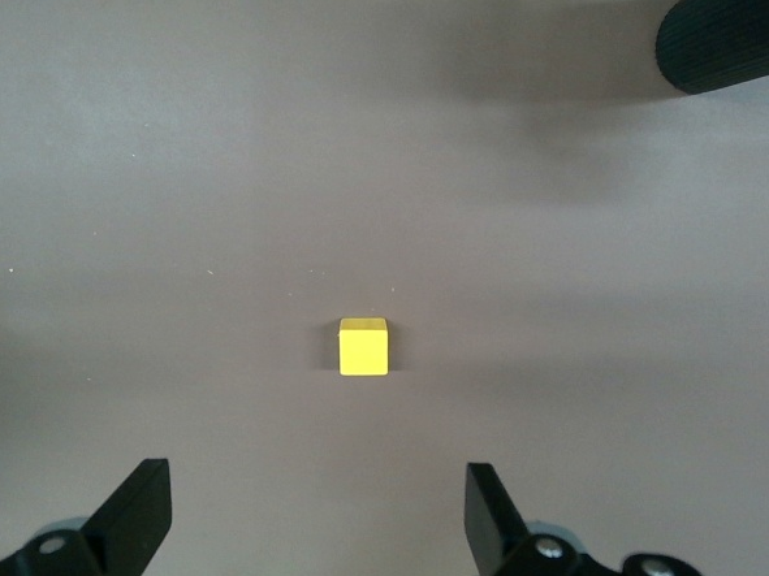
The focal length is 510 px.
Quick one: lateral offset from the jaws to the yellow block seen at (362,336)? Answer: Right by 0.8 in.
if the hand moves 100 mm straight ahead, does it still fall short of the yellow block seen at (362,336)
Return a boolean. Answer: True
